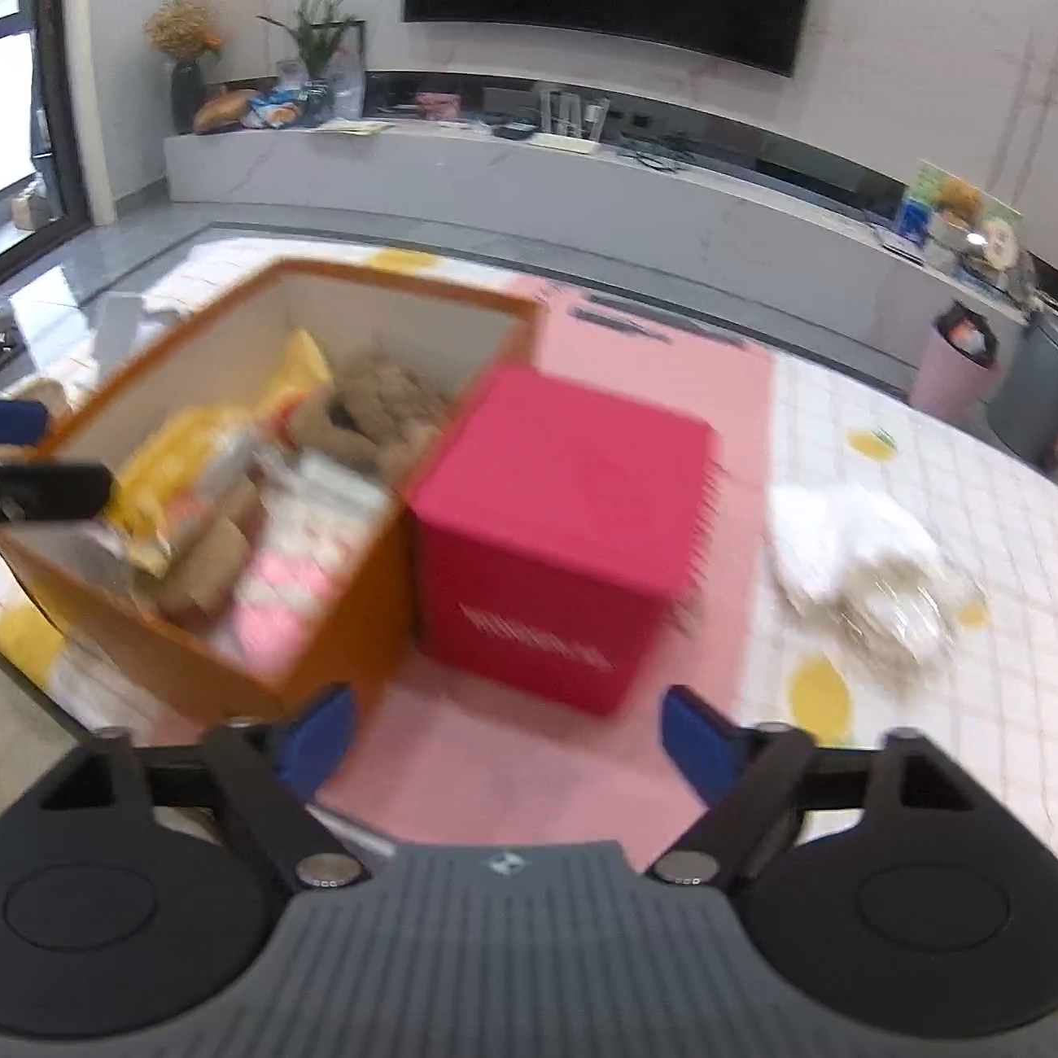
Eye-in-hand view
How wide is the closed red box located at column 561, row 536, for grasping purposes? about 11.7 centimeters
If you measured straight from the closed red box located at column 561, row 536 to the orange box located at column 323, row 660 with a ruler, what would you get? about 10.3 centimeters
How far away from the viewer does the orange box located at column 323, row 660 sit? about 22.2 centimeters
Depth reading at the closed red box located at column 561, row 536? about 23.8 centimeters
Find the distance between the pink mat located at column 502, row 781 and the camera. about 28.9 centimeters
